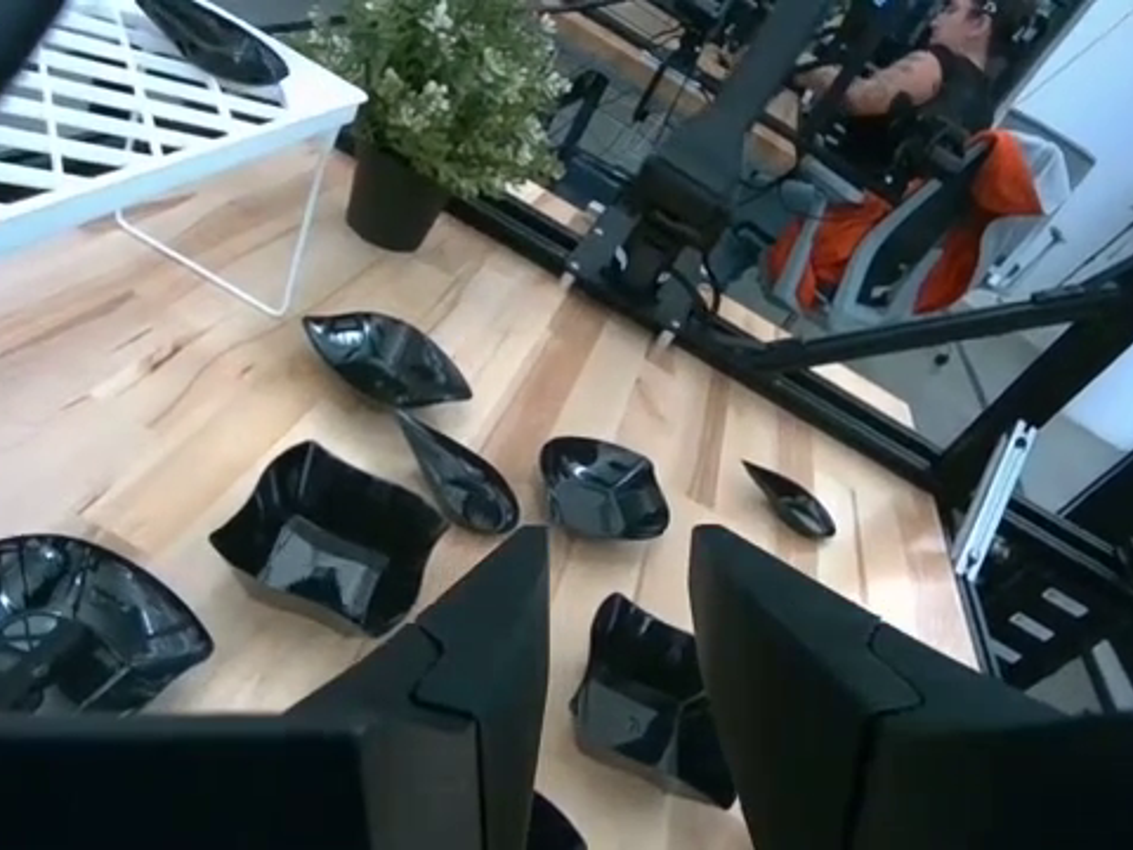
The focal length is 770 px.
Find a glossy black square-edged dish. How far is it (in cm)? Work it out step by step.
Position in the image: (326, 541)
Endpoints: (249, 501), (419, 588)
Size in the image = sqrt((419 - 249)**2 + (588 - 501)**2) = 191 px
True size ~ 9.1 cm
Distance = focal length * true size / size in the image = 770 * 9.1 / 191 = 36.7 cm
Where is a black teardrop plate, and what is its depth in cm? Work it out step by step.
Position in the image: (799, 508)
Endpoints: (753, 463), (828, 538)
Size in the image = sqrt((828 - 753)**2 + (538 - 463)**2) = 106 px
True size ~ 8.0 cm
Distance = focal length * true size / size in the image = 770 * 8.0 / 106 = 58.1 cm
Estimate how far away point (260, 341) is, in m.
0.477
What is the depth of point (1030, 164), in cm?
190.8
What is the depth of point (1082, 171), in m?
3.184
